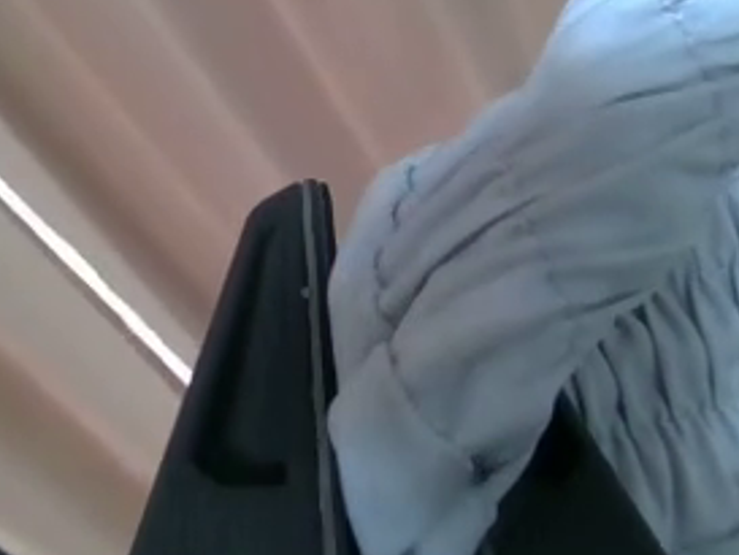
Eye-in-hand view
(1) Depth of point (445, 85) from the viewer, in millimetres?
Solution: Approximately 816 millimetres.
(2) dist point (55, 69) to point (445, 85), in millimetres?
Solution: It comes to 348 millimetres.
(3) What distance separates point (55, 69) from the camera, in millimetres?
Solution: Somewhere near 656 millimetres.
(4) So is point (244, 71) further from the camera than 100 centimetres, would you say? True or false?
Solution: False.
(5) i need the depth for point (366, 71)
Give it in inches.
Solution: I'd estimate 30.6 inches.
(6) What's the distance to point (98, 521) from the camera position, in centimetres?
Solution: Roughly 93.3 centimetres from the viewpoint.
